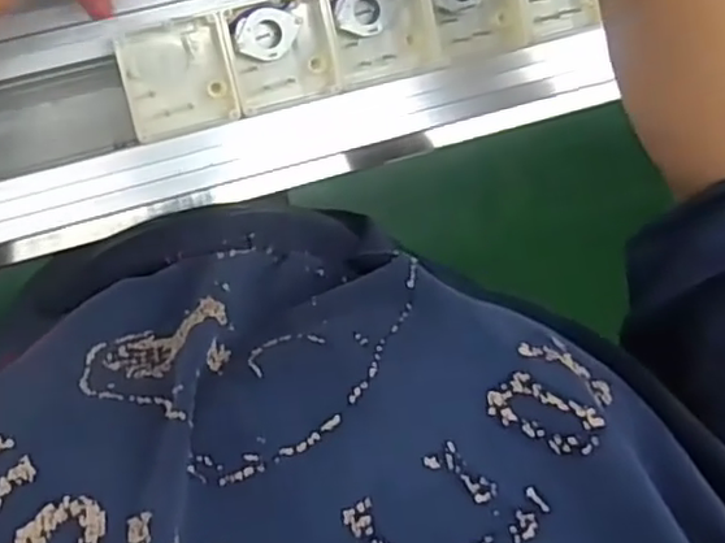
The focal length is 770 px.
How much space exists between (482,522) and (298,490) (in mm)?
51

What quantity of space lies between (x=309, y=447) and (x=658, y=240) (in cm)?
17.8

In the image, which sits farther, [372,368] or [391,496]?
[372,368]

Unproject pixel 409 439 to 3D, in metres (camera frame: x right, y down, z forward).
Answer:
(0.012, 0.048, 0.238)

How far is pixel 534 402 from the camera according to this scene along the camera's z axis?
24.1cm

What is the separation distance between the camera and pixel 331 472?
0.235 meters

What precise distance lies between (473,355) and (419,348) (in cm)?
1.7

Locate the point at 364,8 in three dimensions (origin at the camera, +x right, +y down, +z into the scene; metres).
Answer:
(0.001, -0.128, 0.365)

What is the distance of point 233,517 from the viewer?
0.228m

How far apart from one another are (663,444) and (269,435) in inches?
4.57

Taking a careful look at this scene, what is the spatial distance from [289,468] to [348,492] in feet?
0.061

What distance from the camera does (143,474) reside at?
0.220 meters

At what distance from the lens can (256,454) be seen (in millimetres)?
238

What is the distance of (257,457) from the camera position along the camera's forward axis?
23.8 cm

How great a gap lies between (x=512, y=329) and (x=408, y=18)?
0.185m

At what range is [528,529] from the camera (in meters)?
0.219

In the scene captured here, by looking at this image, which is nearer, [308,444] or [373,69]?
[308,444]

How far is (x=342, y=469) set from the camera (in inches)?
9.26

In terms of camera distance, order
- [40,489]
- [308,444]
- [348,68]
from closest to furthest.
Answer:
[40,489] < [308,444] < [348,68]

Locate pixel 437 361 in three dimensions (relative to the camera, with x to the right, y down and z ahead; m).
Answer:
(0.022, 0.027, 0.254)

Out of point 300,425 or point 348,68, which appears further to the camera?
point 348,68

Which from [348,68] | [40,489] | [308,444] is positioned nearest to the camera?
[40,489]

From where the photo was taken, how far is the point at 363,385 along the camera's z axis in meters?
0.250
